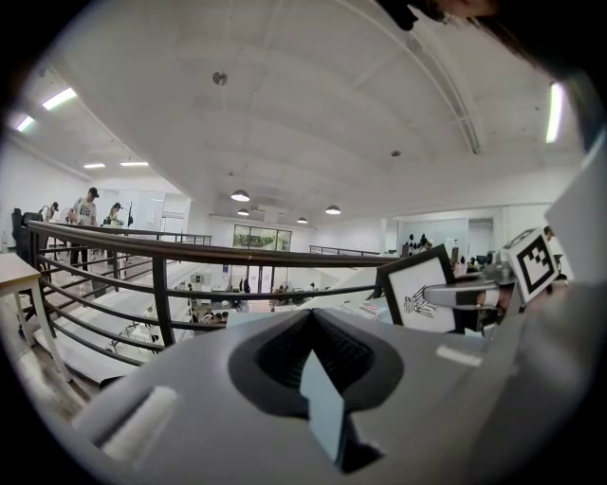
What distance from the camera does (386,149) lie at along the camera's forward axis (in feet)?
9.528

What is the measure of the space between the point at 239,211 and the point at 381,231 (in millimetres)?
5789

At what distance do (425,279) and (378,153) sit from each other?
4.131 meters

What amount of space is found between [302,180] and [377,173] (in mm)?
2514

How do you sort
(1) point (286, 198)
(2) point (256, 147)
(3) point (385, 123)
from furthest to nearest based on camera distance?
(1) point (286, 198)
(2) point (256, 147)
(3) point (385, 123)

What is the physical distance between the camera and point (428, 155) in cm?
267.7

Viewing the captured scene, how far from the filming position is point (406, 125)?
207.3cm

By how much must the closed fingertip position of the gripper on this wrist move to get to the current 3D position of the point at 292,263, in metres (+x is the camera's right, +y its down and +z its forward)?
(-0.073, 0.070, 0.611)

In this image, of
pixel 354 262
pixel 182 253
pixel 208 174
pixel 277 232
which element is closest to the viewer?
pixel 182 253

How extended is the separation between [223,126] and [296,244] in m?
5.601

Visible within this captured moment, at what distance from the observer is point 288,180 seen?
4.765 m

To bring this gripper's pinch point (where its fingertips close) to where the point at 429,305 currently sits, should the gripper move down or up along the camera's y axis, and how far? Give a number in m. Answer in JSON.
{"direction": "down", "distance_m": 0.045}

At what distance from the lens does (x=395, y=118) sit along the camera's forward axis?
2.013 metres

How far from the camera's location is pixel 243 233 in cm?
624.9

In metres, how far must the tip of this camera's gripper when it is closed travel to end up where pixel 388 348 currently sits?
0.070

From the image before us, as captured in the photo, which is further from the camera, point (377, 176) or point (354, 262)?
point (377, 176)

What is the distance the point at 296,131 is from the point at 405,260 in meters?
3.602

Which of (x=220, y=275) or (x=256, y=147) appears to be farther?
(x=220, y=275)

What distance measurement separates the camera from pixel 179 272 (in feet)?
9.519

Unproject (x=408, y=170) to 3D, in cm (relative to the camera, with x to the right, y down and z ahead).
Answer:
(300.3, -201.5, 339.7)

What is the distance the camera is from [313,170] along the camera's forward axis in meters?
4.195

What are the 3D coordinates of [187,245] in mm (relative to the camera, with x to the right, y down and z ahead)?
(-515, 27, 520)

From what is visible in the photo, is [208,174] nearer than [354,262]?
No

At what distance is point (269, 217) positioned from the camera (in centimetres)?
638.9

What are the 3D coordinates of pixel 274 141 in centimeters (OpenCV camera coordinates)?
(-76.2, -244.4, 309.2)

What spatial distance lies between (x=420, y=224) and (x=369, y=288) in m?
5.381

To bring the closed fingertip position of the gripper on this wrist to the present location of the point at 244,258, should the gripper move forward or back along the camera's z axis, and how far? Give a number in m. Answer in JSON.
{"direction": "forward", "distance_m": 0.509}
